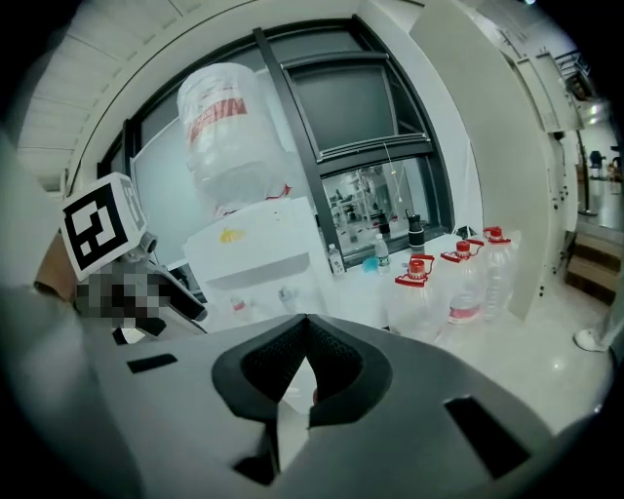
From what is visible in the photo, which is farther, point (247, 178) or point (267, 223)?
point (247, 178)

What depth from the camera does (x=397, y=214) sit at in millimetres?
1302

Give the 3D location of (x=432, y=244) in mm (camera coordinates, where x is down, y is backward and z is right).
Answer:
(-9, -839, 821)

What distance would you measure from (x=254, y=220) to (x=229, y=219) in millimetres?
51

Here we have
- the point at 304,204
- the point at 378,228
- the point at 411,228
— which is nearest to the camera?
the point at 304,204

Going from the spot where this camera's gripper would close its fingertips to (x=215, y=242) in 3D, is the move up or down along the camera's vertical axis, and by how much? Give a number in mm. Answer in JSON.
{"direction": "up", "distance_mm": 59}

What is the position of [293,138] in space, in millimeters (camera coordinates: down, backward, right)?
(-629, -756, -105)

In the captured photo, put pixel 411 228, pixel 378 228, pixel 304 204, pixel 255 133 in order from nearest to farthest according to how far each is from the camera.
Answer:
pixel 304 204 < pixel 255 133 < pixel 411 228 < pixel 378 228

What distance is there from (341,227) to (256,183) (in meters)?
1.001

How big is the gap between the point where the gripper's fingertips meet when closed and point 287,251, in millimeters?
161

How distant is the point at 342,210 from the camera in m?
1.174

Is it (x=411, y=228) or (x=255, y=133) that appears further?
(x=411, y=228)

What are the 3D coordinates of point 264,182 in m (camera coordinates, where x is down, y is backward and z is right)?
(-0.147, -0.321, -0.110)

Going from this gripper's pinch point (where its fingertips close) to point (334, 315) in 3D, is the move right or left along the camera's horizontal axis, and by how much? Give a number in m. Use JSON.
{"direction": "right", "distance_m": 0.055}

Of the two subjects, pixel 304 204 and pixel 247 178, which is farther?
pixel 247 178

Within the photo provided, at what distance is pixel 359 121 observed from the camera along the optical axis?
86.9cm

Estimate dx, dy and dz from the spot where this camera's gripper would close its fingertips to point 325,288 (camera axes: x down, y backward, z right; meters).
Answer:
(0.031, -0.172, 0.033)

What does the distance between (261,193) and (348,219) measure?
0.970 m

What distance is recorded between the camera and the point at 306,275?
302mm

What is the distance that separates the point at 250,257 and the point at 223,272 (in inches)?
2.82

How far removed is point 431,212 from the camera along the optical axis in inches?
39.91

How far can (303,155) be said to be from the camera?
2.554ft

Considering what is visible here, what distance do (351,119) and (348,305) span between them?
4.077ft

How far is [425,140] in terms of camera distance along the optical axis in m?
0.735

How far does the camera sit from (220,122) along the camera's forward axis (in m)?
0.236

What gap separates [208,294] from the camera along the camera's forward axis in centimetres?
29.5

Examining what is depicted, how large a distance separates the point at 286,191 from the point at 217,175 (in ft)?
0.565
